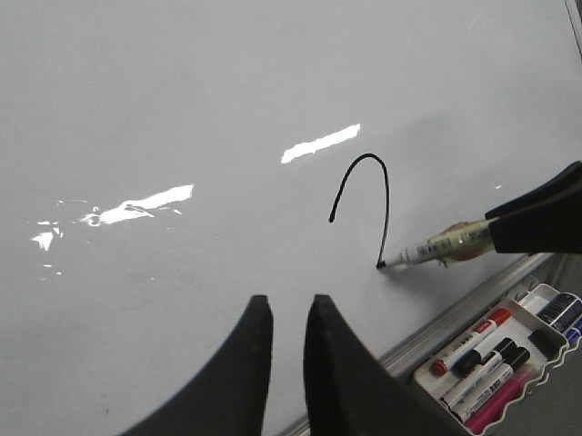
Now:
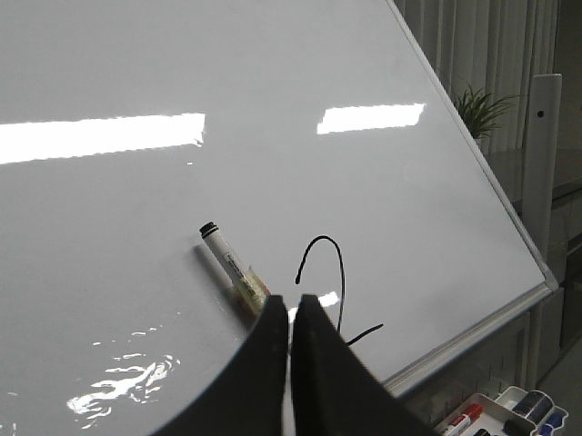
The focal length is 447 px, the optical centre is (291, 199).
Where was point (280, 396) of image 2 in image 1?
on the gripper
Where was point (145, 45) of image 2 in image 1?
out of view
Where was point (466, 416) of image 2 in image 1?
[492, 322]
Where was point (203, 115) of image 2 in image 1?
out of view
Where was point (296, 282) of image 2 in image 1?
[331, 221]
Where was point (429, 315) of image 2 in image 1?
hidden
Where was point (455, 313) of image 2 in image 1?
hidden
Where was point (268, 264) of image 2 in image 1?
[295, 199]
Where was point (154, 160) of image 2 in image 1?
[134, 49]
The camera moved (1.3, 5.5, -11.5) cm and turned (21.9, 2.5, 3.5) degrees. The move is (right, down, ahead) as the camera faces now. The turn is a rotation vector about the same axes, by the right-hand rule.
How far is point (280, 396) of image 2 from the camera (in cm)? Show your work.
Same point in image 1: it moves with the camera, so can't triangulate
Depth ≈ 7.2 cm
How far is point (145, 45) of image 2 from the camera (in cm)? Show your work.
Same point in image 1: out of view, so can't triangulate
Depth ≈ 42.4 cm
